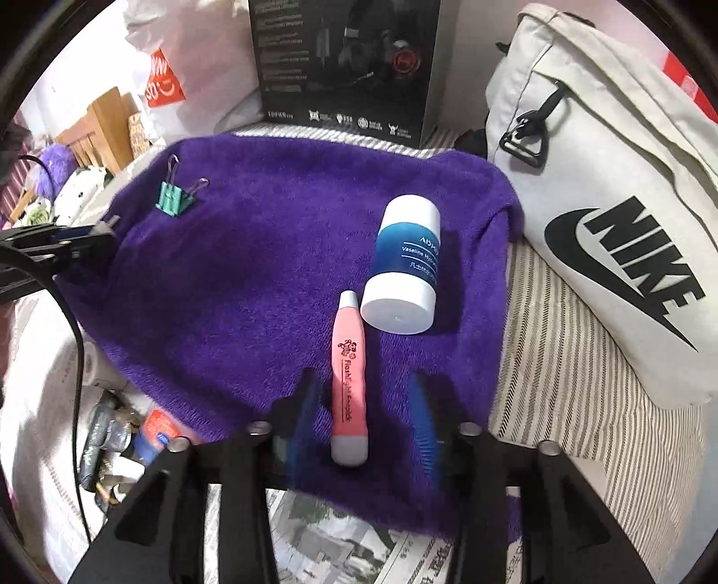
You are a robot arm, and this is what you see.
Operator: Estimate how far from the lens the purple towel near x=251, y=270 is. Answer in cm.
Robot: about 16.6 cm
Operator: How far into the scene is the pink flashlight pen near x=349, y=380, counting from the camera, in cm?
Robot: about 12.3 cm
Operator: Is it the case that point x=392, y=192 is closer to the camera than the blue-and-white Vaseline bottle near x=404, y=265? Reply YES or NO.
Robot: NO
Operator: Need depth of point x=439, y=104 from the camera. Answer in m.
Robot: about 0.256 m
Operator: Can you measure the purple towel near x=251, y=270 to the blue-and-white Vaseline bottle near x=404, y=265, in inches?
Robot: about 3.9 in
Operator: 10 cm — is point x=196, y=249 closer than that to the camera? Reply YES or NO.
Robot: NO
